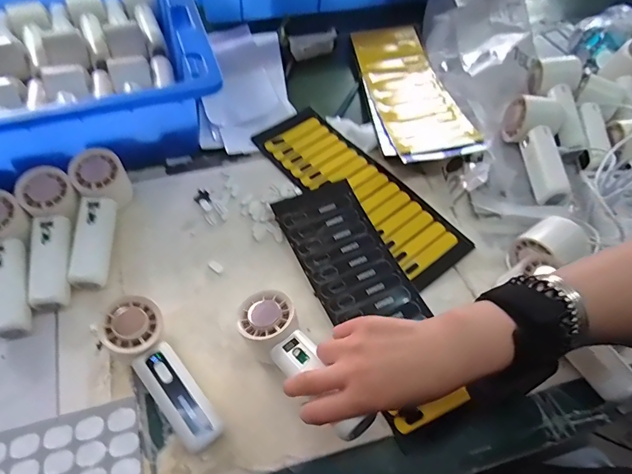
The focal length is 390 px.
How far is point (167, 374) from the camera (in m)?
0.342
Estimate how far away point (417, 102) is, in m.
0.558
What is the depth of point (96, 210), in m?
0.413
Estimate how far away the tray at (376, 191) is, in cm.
49.1
